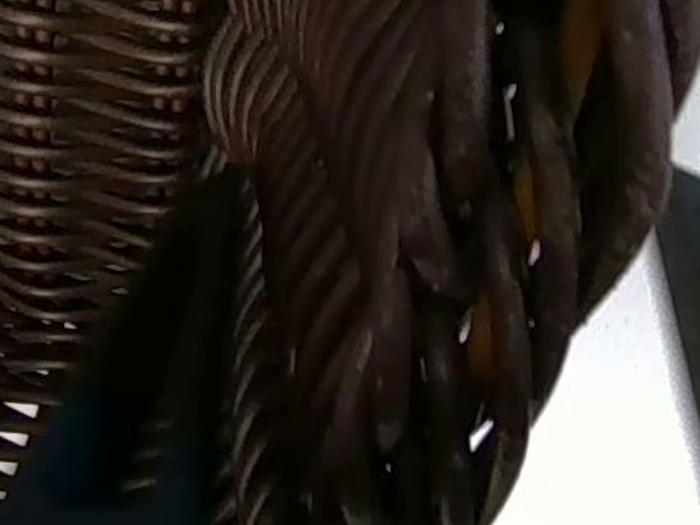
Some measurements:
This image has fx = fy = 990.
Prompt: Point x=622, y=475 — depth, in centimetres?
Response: 26.4

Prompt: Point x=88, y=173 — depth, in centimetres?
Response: 16.8

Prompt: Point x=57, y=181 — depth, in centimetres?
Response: 16.9

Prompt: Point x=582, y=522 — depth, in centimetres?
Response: 27.4

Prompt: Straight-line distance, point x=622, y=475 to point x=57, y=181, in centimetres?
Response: 17.0

